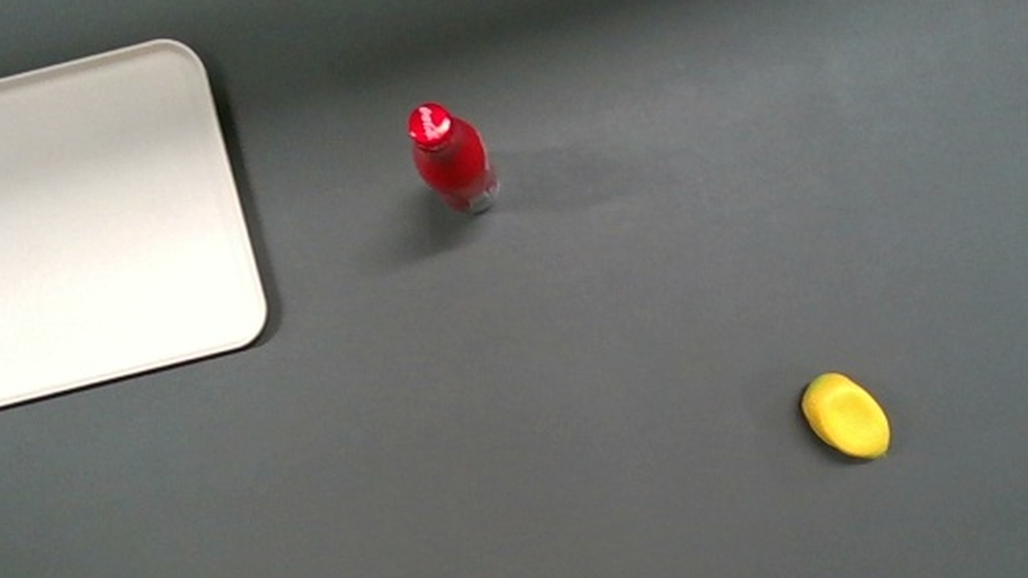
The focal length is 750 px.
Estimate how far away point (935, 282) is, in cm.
67.3
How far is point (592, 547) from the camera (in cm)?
68.0
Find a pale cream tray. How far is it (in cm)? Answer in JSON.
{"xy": [71, 227], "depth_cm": 65.5}
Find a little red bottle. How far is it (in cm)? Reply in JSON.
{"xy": [453, 157], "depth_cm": 50.8}
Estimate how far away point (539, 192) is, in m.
0.66
